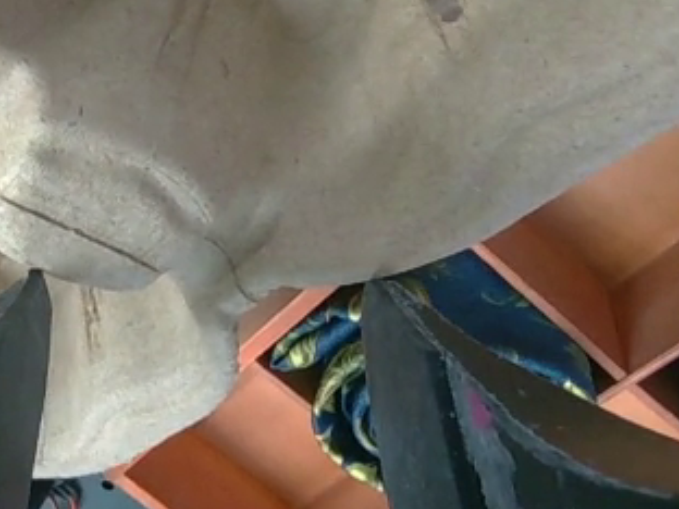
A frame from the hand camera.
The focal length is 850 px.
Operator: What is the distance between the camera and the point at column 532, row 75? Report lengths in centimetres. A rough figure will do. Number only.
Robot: 12
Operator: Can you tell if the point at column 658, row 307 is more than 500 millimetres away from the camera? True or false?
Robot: False
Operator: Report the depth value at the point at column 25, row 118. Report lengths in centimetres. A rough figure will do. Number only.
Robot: 11
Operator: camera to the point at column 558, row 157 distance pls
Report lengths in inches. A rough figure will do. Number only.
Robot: 5
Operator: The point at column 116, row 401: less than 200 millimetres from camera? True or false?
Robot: True
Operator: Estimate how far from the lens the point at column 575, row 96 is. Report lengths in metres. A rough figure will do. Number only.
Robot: 0.12
